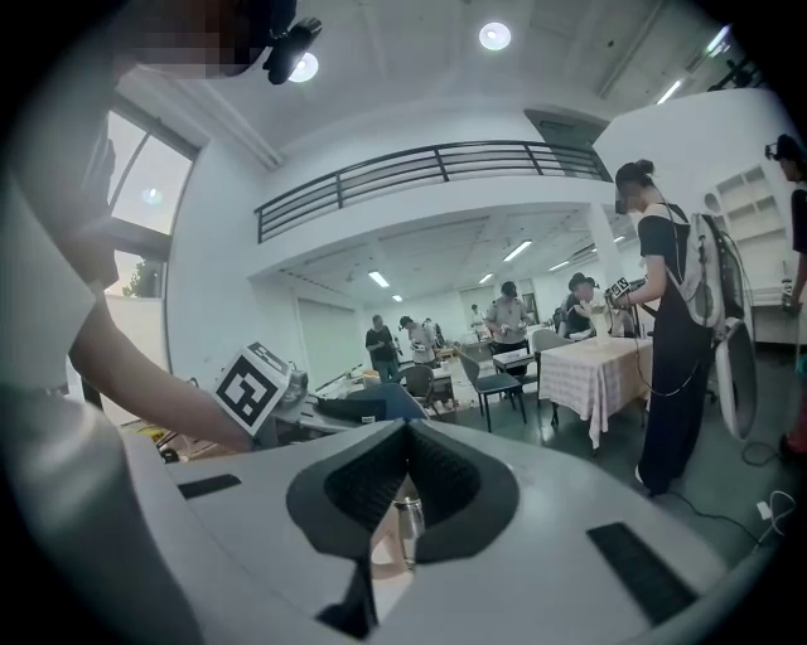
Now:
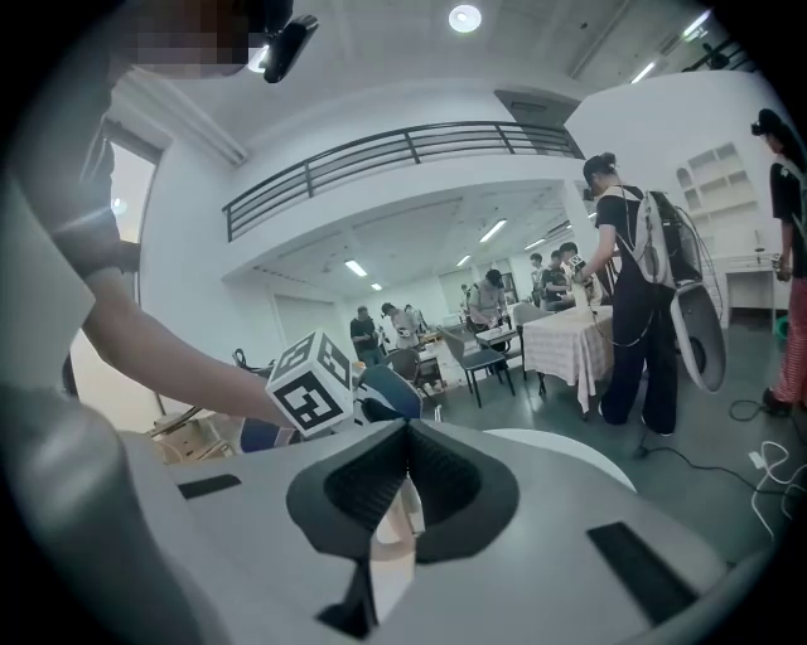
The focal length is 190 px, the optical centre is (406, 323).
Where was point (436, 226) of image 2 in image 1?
[461, 243]
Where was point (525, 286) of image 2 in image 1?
[546, 308]
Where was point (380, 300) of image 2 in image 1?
[399, 312]
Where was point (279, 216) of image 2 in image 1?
[308, 223]
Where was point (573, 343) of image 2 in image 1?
[589, 376]
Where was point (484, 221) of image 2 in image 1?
[509, 240]
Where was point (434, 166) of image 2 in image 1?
[462, 185]
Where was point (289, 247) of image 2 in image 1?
[316, 254]
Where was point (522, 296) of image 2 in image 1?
[543, 318]
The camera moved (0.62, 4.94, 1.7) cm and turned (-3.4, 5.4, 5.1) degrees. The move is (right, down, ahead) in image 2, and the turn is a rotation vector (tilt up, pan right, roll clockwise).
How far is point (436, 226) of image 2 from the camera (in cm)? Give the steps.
Match in image 1: (461, 243)
Lens distortion: small
Without the rotation = (461, 243) rotated by (3.4, -5.4, -5.1) degrees = (436, 227)
Disparity in y = 227 - 226 = 1 px, too small to triangulate
Estimated depth ≈ 388.9 cm
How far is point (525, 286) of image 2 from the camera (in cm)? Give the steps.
Match in image 1: (546, 308)
Lens distortion: too large to triangulate
Estimated depth ≈ 665.6 cm
